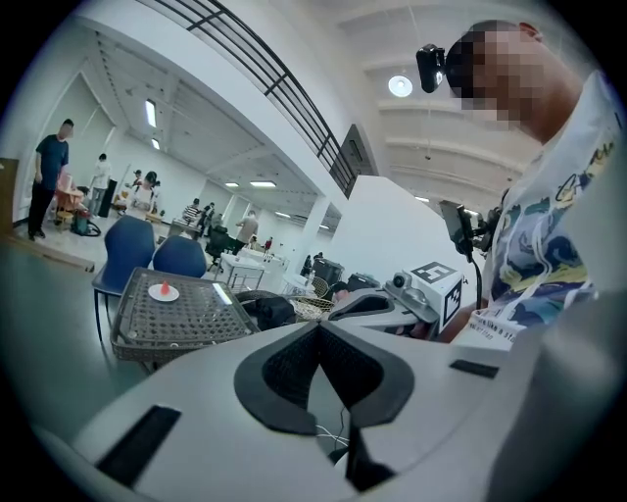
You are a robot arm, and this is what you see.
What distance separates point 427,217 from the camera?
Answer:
2.78 meters.
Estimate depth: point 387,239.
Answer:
3.16 meters.
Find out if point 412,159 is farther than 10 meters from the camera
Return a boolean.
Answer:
False
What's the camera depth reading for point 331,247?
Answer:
3.85 meters.
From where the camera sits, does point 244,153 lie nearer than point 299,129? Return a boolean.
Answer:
False
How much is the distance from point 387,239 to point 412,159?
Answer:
4.43 meters.
